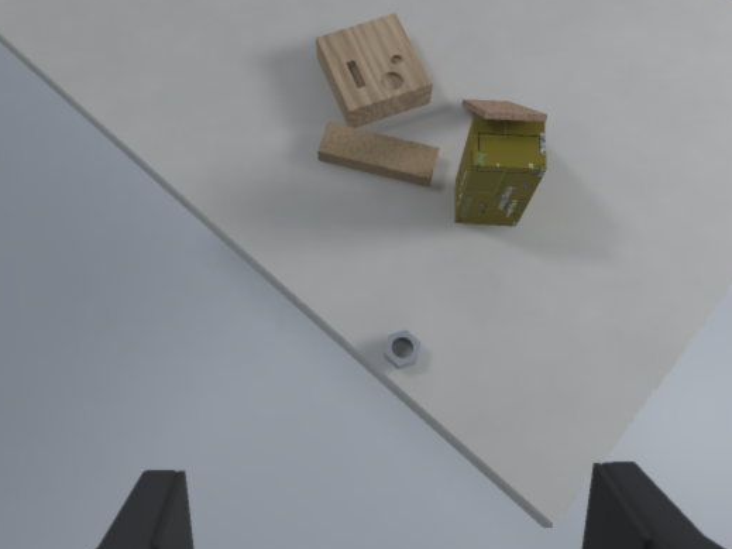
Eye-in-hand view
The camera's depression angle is 68 deg.
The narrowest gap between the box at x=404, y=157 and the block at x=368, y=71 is 0.007 meters.
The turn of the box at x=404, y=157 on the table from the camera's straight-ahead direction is 75 deg.
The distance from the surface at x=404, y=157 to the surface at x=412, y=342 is 0.166 meters.
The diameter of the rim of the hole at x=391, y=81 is 0.021 meters.
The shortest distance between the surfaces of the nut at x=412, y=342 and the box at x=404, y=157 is 0.137 meters.
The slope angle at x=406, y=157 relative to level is 0 deg.
